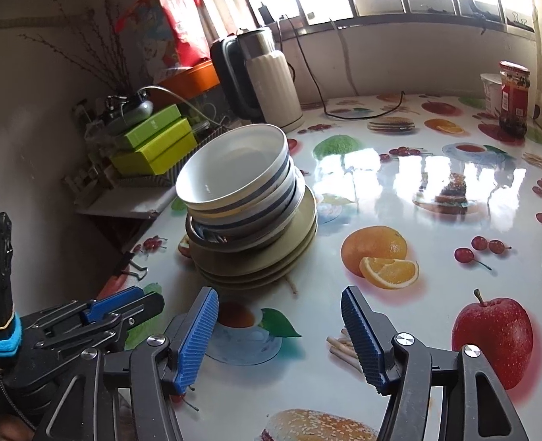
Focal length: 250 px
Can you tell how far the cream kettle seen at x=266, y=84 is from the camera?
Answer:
434 mm
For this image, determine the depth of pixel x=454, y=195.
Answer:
226 mm
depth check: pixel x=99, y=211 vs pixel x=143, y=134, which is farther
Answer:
pixel x=99, y=211
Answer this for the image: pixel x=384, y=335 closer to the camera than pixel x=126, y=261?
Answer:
yes
